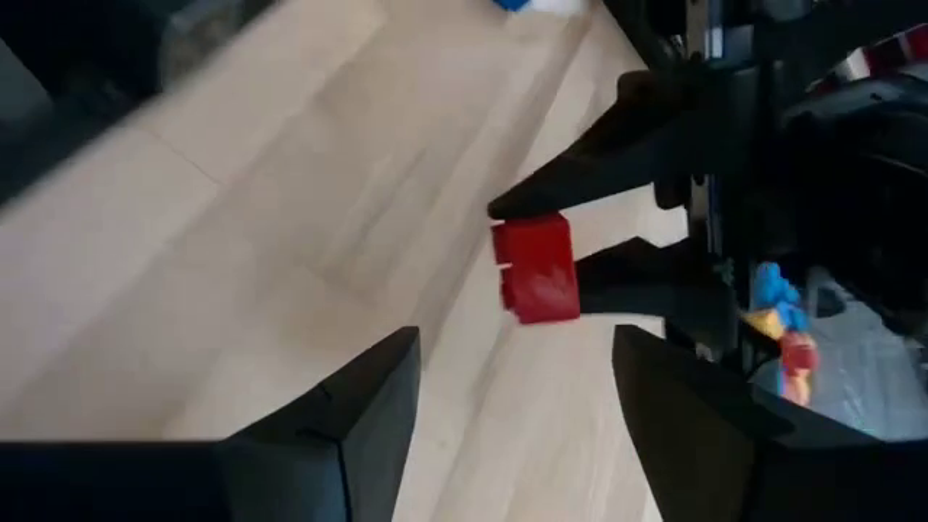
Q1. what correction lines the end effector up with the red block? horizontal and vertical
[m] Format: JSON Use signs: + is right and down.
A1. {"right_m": 0.011, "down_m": -0.002}

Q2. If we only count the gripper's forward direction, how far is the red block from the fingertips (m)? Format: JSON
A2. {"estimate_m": 0.040}

